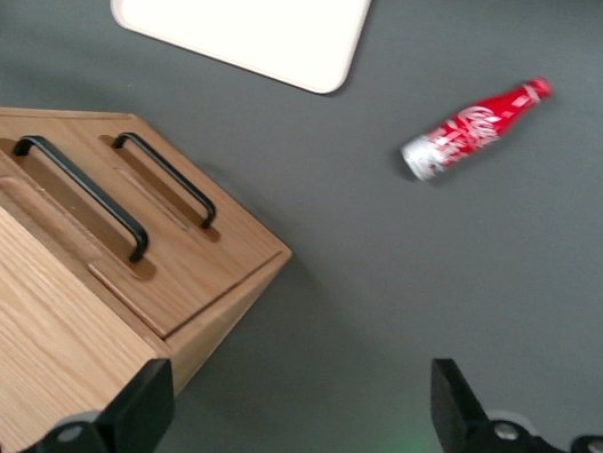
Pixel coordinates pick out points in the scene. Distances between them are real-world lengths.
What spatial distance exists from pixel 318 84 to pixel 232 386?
52.6cm

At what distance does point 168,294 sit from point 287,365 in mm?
366

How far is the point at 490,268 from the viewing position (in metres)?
0.600

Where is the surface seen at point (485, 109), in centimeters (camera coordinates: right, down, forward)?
(22.7, -14.5, 52.6)

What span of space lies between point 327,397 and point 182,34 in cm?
60.6

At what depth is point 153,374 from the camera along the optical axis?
0.131 meters

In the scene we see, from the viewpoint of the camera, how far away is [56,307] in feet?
1.243

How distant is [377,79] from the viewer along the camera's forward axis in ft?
1.892

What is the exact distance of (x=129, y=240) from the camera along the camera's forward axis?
44.4 centimetres

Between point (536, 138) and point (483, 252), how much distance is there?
0.164 m

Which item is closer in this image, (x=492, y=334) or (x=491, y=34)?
(x=491, y=34)

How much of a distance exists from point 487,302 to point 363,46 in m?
0.393

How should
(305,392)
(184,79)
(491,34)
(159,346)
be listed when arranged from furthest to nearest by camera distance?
1. (305,392)
2. (184,79)
3. (491,34)
4. (159,346)

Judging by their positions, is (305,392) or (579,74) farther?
(305,392)

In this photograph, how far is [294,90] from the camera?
61.4cm

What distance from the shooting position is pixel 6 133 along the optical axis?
45.1cm

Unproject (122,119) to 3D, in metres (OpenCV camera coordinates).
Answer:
(-0.259, -0.156, 0.648)

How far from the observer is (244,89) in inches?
24.96

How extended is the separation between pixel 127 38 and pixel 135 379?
665 mm

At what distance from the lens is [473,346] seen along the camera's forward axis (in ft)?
2.086

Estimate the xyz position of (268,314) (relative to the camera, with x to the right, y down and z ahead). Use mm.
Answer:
(-52, 141, 720)

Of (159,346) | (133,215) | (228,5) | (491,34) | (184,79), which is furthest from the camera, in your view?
(184,79)
